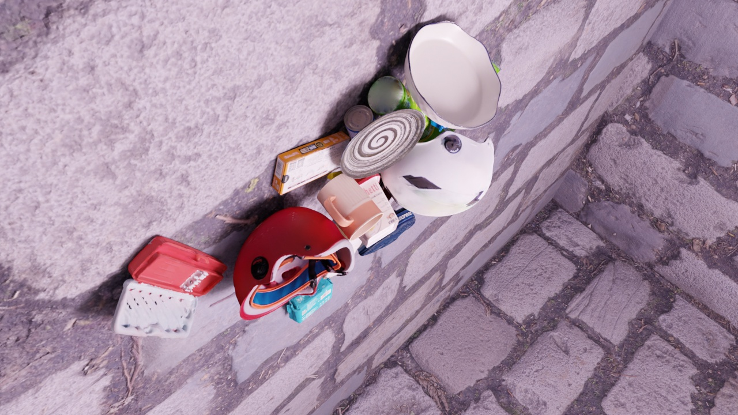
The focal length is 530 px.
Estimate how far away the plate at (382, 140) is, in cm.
95.9
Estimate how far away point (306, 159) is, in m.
0.93
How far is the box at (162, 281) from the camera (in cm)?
84.9
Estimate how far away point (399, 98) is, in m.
0.98
